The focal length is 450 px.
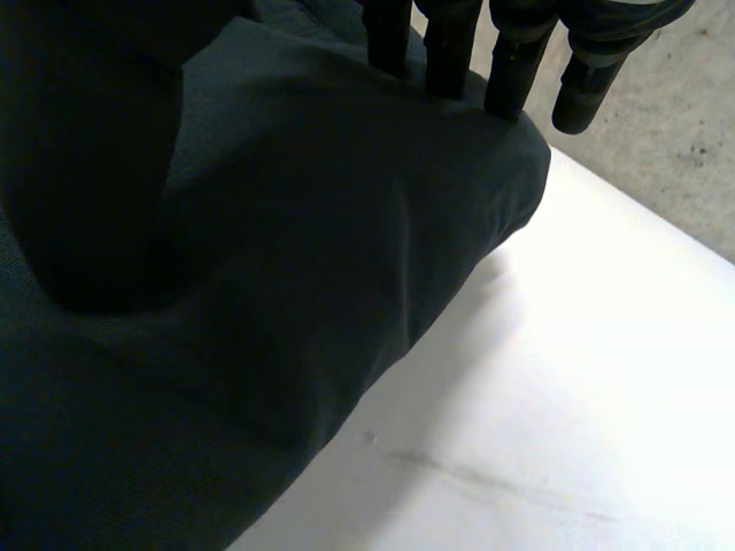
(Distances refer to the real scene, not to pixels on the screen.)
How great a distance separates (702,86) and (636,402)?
431 millimetres

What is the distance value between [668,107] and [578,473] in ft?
1.607

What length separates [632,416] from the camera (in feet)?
0.634

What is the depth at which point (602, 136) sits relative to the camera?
53.6cm

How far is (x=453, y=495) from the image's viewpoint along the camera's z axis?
0.130 m

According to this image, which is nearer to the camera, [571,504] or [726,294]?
[571,504]

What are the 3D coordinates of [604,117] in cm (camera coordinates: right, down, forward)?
(28.5, -18.2, 53.0)

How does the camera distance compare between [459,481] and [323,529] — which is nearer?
[323,529]

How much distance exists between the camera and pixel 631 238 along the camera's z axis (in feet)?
1.296

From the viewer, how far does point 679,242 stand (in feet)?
1.499

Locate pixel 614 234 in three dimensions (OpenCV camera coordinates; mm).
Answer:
(213, -31, 380)

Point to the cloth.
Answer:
(299, 264)

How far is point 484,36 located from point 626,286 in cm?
43.4

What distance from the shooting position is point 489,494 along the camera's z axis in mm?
136

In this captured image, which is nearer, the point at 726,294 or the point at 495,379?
the point at 495,379

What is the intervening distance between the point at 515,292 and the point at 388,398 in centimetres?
11.4

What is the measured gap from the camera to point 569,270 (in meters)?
0.282

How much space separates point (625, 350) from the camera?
0.233 meters
